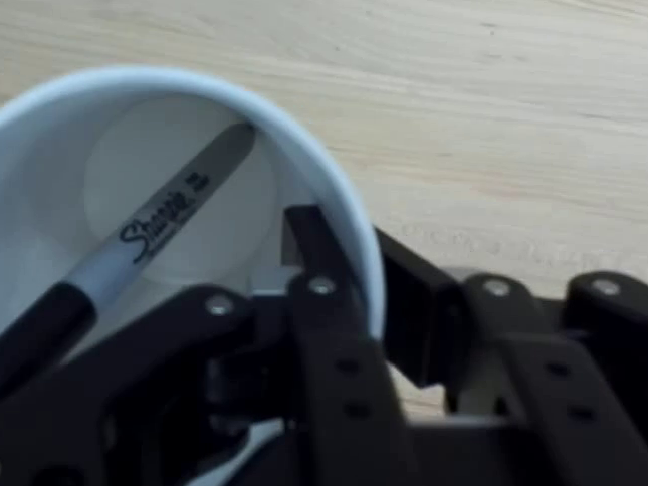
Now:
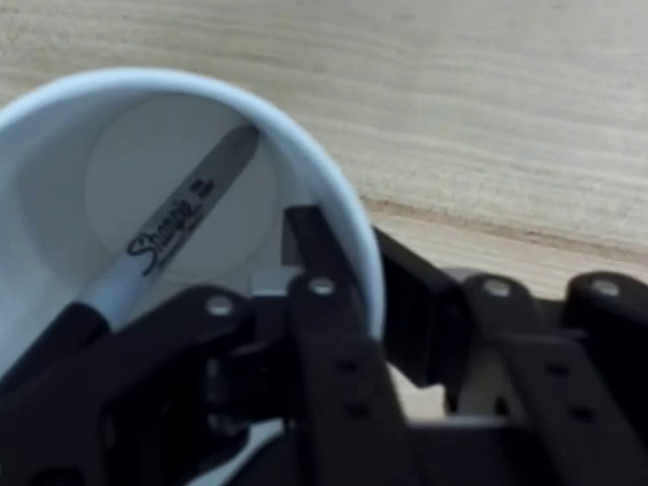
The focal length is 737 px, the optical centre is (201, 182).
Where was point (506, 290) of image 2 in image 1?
on the gripper
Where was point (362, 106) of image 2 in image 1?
out of view
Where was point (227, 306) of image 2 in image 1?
on the gripper
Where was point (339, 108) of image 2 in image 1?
out of view
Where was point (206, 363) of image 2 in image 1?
on the gripper
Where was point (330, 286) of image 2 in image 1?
on the gripper
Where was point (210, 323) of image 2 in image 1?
on the gripper
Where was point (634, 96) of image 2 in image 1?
out of view
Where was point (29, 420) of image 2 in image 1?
on the gripper
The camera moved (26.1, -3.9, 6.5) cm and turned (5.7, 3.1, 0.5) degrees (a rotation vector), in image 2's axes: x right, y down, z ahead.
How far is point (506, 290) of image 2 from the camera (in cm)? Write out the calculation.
Same point in image 1: it moves with the camera, so can't triangulate
Depth ≈ 12.6 cm
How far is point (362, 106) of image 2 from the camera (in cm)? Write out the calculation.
Same point in image 1: out of view, so can't triangulate
Depth ≈ 24.8 cm
